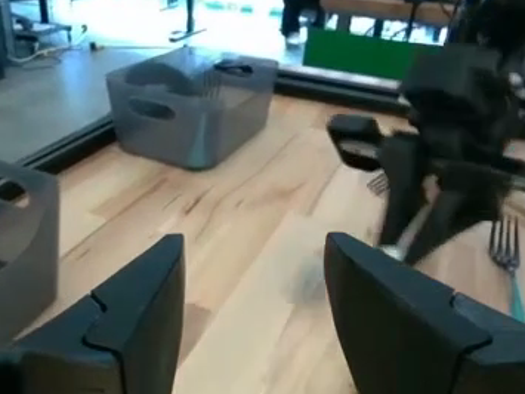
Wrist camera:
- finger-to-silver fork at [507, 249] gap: 0.373 m
